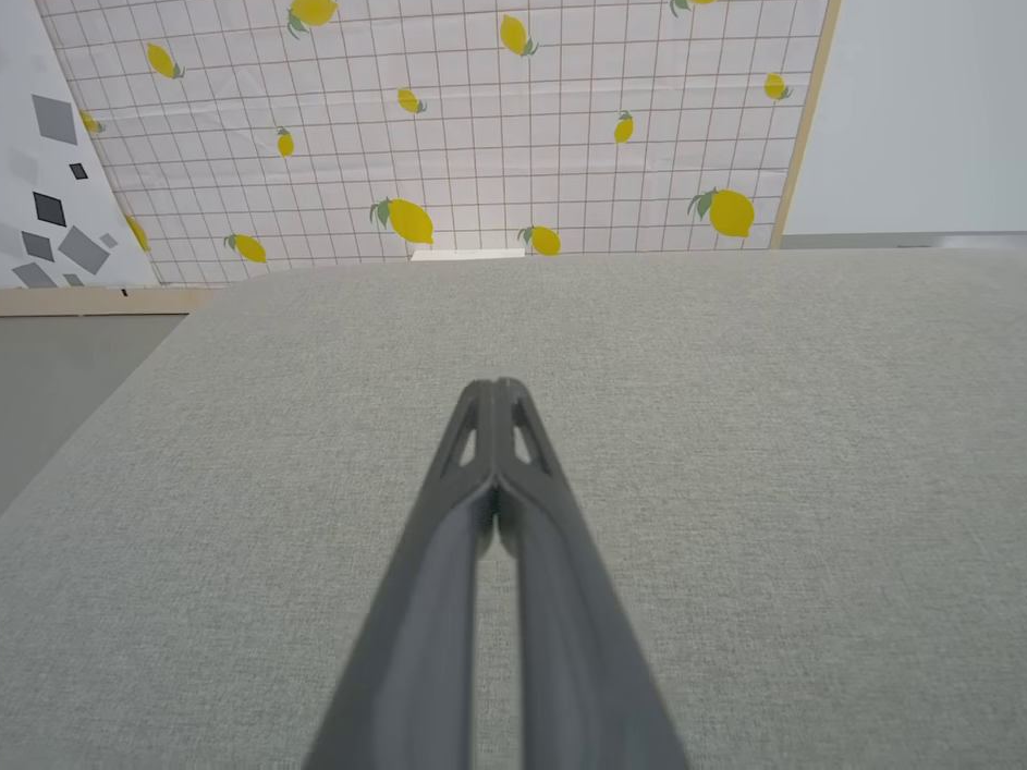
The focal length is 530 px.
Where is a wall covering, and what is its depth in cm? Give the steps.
Position in the image: (341, 123)
Endpoints: (93, 135), (795, 135)
Span in the image = 795 - 93 = 702 px
Real span ≈ 122.7 cm
Depth = focal length · real span / span in the image = 530 · 122.7 / 702 = 92.6 cm
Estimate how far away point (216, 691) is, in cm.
21.2
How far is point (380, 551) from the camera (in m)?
0.254
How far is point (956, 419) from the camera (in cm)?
28.5
